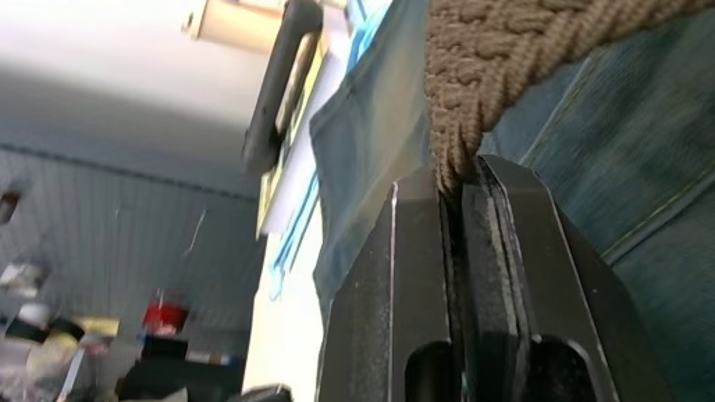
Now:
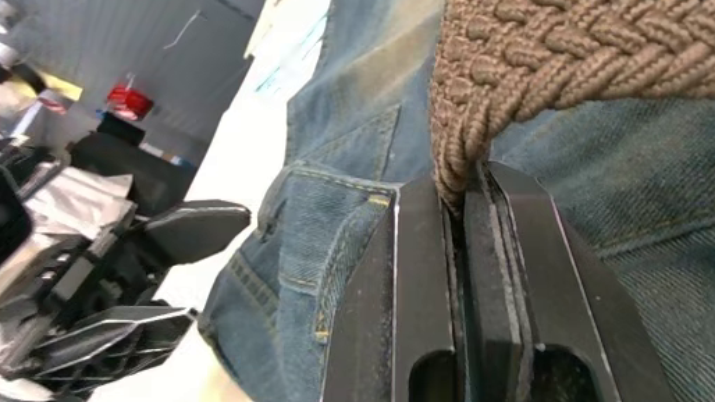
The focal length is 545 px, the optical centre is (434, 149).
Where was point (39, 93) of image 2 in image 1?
[80, 340]
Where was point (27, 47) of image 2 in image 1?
[58, 300]
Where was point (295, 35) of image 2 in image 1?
[296, 202]
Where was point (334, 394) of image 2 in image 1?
on the gripper
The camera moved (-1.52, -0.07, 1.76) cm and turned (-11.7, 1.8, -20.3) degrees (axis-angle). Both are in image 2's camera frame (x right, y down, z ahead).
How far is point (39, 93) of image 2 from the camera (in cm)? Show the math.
In image 1: (80, 340)
Lens distortion: small
Corrected for the turn = (80, 340) rotated by (11.7, -1.8, 20.3) degrees = (40, 92)
Disparity in x = 40 - 39 = 1 px, too small to triangulate
Depth ≈ 144.8 cm
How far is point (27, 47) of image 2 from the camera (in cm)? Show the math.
In image 1: (58, 300)
Lens distortion: too large to triangulate
Depth ≈ 130.4 cm
